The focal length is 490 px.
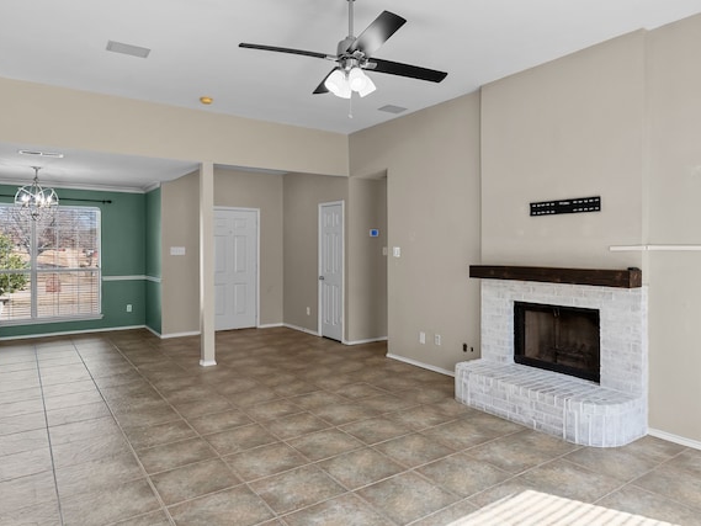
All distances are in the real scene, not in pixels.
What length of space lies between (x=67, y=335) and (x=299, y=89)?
551 cm

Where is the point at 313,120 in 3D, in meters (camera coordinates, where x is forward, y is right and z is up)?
(5.97, -0.44, 1.73)

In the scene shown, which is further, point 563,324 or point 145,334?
point 145,334

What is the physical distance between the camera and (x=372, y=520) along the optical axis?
2.45 m

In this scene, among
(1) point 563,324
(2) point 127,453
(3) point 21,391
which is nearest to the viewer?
(2) point 127,453

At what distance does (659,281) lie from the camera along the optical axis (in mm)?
3462

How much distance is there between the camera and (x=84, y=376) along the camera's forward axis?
5.31 metres

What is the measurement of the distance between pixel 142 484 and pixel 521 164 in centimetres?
376

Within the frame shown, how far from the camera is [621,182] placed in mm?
3581

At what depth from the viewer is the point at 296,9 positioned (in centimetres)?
321

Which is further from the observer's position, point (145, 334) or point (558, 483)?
point (145, 334)

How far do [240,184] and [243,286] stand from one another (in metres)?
1.67

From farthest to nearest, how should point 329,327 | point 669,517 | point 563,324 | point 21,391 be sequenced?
point 329,327 > point 21,391 > point 563,324 > point 669,517

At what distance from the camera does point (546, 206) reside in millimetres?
4098

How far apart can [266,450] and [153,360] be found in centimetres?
321

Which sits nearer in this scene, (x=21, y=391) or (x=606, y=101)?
(x=606, y=101)

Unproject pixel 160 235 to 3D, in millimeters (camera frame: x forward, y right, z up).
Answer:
(7335, -2786, 399)

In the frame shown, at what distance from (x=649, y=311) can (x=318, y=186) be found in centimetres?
503

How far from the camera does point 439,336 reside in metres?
5.36

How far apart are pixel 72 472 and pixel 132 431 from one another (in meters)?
0.67

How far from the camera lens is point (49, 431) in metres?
3.74

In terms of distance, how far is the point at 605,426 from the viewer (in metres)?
3.29

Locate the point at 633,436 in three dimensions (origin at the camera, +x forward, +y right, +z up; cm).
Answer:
(342, 200, -123)
